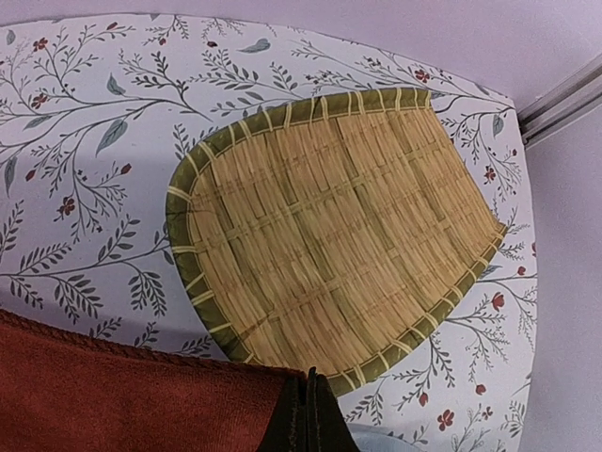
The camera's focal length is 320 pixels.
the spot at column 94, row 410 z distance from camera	0.162 meters
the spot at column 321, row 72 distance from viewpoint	0.241 meters
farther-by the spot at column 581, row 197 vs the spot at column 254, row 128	0.057 meters
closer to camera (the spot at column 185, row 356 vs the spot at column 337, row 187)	the spot at column 185, row 356
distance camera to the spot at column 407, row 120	0.213 meters
